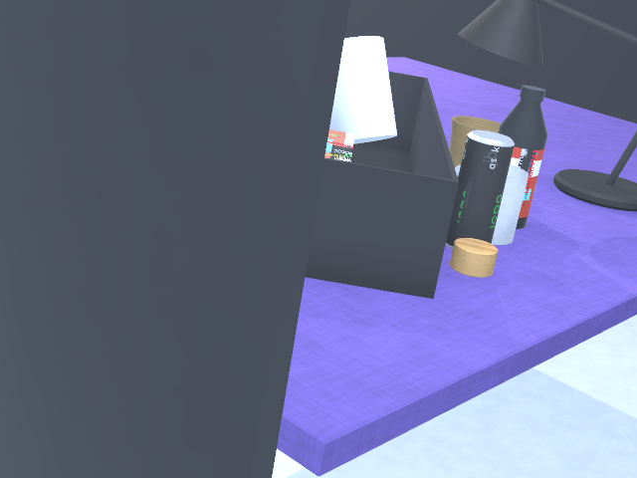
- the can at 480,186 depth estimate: 100 cm
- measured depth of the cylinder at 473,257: 96 cm
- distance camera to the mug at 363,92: 101 cm
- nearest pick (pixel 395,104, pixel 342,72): pixel 342,72
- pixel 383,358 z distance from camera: 75 cm
